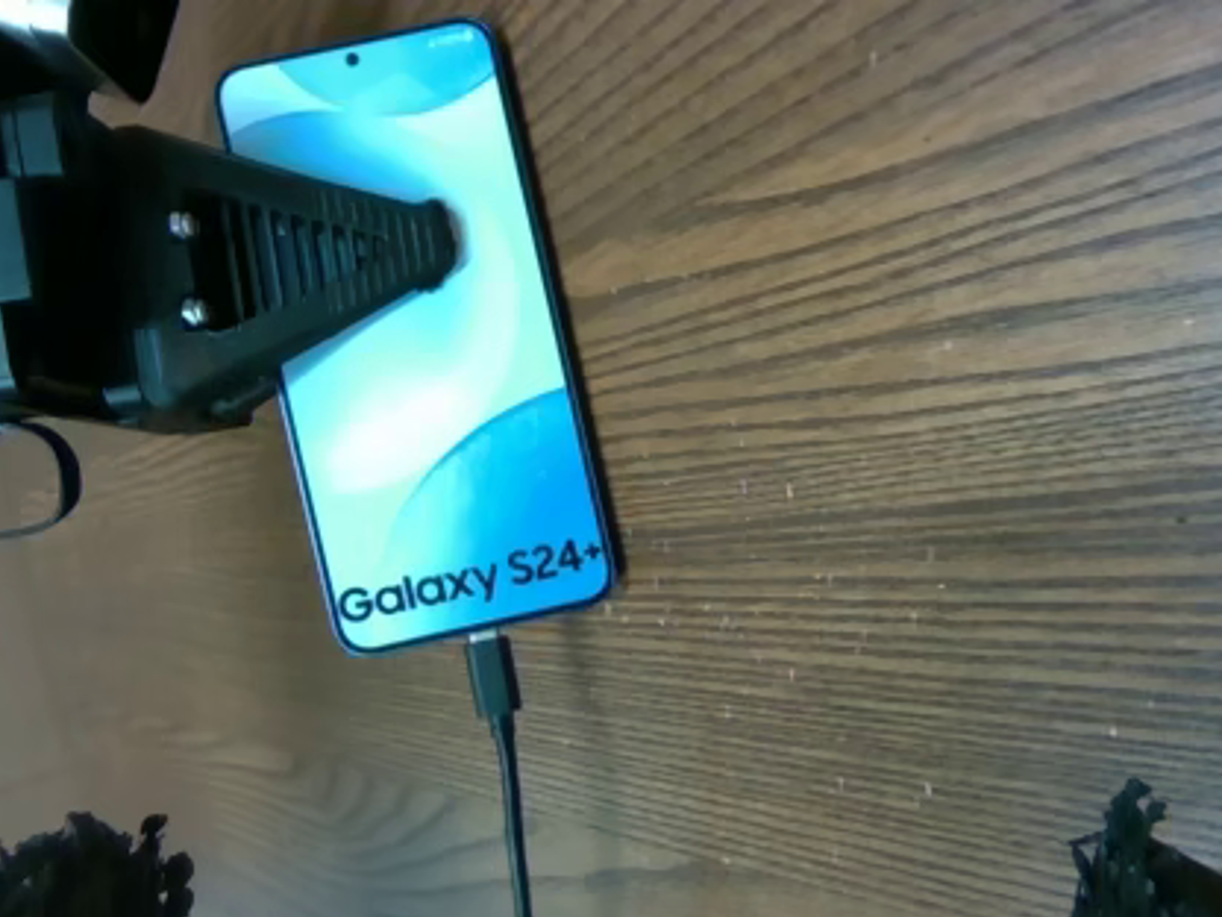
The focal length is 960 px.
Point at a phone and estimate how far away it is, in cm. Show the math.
Location: (433, 401)
Opposite edges: (293, 362), (560, 304)
Span in the image = sqrt((560 - 293)^2 + (362 - 304)^2) = 273 px
Physical span ≈ 7.1 cm
Depth = focal length * physical span / span in the image = 960 * 7.1 / 273 = 25.0 cm
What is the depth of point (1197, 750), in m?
0.16
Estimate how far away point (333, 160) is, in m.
0.25
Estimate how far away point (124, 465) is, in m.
0.55
